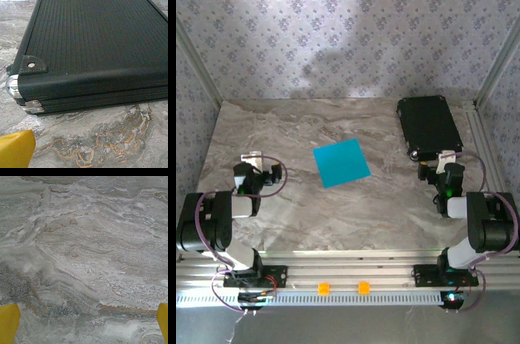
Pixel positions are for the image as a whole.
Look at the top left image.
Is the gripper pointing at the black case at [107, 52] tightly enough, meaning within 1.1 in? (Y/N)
N
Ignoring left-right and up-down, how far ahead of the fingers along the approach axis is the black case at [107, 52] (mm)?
about 77 mm
